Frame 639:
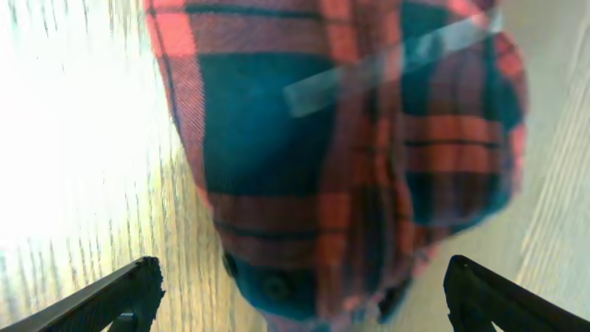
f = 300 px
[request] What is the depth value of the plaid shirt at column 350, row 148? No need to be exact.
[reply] About 0.11 meters
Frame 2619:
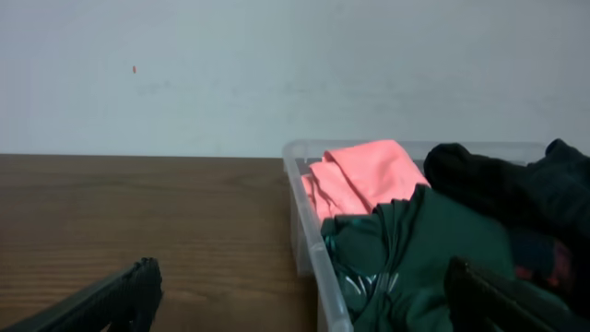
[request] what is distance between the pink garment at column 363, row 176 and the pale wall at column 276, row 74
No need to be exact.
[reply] About 0.33 meters
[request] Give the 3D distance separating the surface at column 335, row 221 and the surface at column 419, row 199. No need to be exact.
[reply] About 0.07 meters
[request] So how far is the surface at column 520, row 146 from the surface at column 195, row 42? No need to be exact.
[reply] About 0.55 meters
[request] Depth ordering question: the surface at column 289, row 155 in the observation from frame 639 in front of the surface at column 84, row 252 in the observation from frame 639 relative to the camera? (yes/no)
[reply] Yes
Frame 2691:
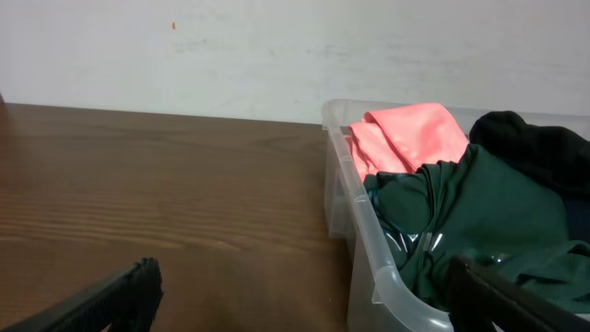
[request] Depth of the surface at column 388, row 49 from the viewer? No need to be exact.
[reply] About 0.56 meters
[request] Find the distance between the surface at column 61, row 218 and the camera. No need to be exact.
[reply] About 0.33 meters
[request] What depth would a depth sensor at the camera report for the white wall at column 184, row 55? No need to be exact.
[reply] About 0.55 meters
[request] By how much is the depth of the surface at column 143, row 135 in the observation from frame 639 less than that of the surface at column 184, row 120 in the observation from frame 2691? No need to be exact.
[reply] 0.45 meters
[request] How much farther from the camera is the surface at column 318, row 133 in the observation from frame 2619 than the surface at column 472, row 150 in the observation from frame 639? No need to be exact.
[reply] 0.49 meters
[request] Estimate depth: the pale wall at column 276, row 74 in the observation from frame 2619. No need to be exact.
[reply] About 0.57 meters
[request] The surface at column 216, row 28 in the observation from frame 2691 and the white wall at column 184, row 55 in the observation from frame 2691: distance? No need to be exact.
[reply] About 0.08 meters
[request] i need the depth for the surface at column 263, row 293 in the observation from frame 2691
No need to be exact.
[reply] About 0.28 meters
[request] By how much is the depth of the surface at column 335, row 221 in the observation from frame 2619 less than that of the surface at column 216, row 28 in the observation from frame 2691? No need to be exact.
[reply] 0.30 meters
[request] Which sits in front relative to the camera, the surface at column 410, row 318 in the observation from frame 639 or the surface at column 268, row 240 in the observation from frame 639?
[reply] The surface at column 268, row 240 in the observation from frame 639
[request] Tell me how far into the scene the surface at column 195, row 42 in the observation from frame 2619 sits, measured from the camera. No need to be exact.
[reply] About 0.53 meters
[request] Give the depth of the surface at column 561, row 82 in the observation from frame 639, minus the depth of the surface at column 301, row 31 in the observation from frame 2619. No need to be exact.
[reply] -0.30 meters
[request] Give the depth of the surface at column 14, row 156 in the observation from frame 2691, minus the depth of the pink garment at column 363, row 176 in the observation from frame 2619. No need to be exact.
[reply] 0.12 meters
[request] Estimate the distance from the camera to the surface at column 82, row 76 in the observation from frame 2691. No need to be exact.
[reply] About 0.57 meters
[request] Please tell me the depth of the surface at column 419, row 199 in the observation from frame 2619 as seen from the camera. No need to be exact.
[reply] About 0.24 meters
